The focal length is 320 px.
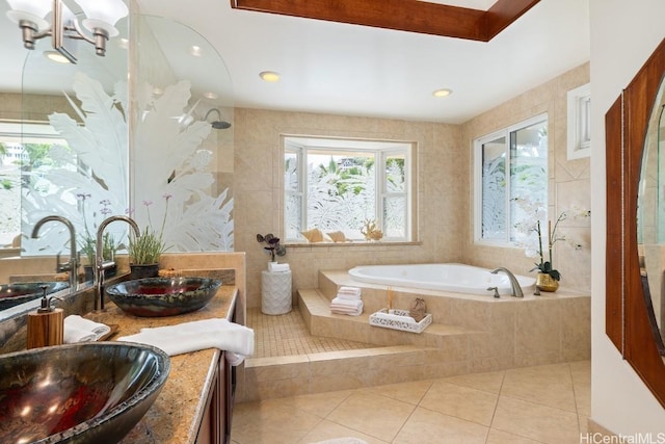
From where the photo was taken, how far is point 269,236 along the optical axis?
12.3 feet

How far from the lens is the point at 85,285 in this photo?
4.57 feet

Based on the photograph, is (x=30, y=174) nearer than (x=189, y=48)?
Yes

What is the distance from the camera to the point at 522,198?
11.3ft

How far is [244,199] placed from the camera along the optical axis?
3.80 metres

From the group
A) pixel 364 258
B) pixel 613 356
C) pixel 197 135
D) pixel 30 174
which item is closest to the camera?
pixel 30 174

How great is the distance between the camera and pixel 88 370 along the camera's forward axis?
730 millimetres

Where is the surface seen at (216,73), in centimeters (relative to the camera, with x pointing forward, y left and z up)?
(229, 83, 107)

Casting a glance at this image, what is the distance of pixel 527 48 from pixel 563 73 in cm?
73

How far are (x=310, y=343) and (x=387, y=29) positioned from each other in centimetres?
246

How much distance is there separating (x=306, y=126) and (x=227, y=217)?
2116mm

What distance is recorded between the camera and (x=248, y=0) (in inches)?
77.8

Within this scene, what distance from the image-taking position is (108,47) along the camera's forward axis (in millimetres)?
1682

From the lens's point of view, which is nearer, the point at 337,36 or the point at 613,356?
the point at 613,356

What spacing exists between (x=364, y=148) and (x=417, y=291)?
2.32 meters

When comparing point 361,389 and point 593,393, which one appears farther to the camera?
point 361,389

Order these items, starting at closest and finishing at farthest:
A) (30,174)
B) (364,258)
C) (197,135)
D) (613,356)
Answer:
(30,174), (613,356), (197,135), (364,258)

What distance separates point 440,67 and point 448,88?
0.53 m

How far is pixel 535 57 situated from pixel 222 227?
2.86 metres

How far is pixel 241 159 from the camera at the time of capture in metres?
3.79

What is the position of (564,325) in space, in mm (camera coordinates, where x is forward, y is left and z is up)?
(2627, -1918, -858)

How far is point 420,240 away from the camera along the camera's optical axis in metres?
4.29

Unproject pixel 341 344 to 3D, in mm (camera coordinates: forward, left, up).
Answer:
(2588, -72, -997)
